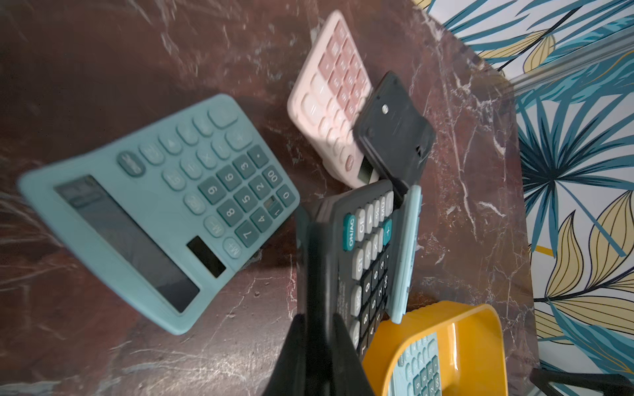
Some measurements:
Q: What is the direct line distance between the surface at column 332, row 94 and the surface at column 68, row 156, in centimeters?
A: About 20.6 cm
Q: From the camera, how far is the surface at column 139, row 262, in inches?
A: About 5.4 in
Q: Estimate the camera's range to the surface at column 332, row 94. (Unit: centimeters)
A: About 21.2 cm
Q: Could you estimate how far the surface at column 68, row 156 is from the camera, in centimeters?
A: About 15.2 cm
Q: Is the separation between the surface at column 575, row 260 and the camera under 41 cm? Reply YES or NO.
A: NO
